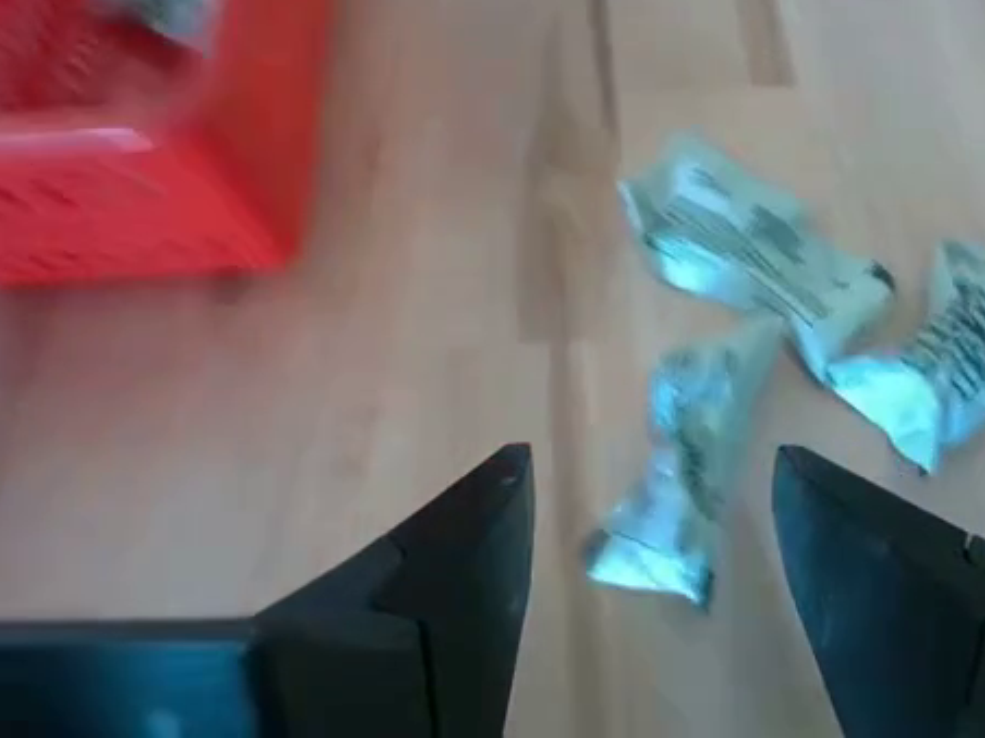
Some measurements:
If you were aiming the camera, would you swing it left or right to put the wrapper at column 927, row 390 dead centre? right
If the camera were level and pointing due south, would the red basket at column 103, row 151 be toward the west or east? east
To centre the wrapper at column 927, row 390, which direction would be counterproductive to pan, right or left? left
